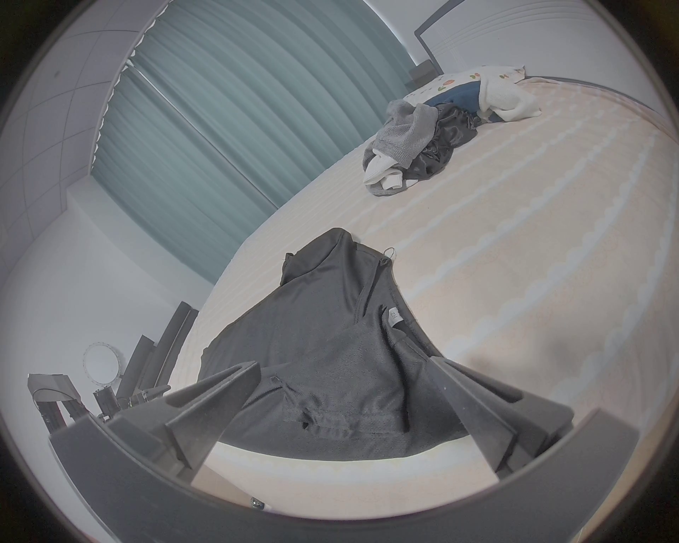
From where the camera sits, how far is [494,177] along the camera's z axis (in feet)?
0.655

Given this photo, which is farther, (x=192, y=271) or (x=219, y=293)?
(x=192, y=271)

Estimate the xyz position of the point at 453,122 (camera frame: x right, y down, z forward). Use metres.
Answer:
(0.249, -0.322, 0.287)

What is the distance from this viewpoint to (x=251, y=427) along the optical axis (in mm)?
194

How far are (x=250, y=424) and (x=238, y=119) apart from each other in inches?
71.43

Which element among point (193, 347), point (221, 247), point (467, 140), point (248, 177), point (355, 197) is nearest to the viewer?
point (467, 140)

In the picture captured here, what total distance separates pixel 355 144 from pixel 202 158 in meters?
1.370

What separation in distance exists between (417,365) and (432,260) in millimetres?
120

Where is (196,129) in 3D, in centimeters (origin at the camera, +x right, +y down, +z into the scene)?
(-123.2, -122.7, 106.7)

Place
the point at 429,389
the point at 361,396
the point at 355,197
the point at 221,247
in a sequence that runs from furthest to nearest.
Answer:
the point at 221,247 → the point at 355,197 → the point at 361,396 → the point at 429,389

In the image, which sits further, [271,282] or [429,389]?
[271,282]

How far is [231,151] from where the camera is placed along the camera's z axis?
4.103 ft

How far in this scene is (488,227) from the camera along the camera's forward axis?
6.68 inches

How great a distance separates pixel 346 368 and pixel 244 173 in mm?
1768

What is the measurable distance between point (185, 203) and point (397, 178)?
2183mm

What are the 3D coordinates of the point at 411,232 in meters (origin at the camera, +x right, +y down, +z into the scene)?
(0.105, -0.056, 0.250)

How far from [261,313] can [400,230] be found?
330 millimetres

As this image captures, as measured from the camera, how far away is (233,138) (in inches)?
46.59

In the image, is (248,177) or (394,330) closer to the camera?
(394,330)

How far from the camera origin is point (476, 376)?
6.1cm

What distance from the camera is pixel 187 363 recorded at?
1.881ft

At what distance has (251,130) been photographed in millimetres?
1162

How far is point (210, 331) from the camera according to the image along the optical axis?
593 millimetres
